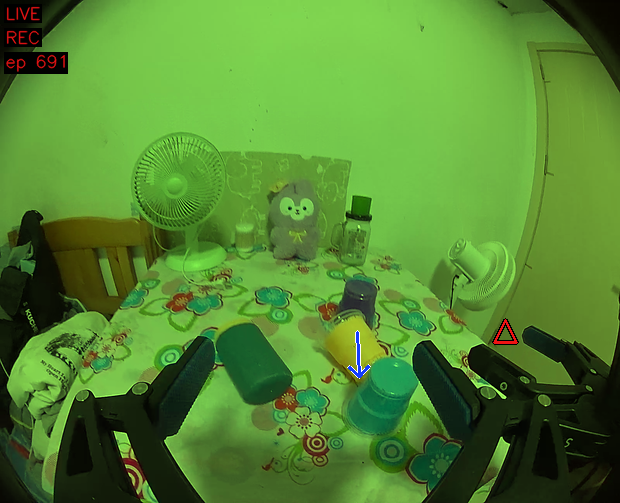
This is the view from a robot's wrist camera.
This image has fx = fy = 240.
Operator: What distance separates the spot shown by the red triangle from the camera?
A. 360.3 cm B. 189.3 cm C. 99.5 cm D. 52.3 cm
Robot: C
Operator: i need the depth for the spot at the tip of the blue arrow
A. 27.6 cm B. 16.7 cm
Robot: A
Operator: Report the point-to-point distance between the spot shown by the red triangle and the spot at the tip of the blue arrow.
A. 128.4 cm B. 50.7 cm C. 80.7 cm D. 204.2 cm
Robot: A
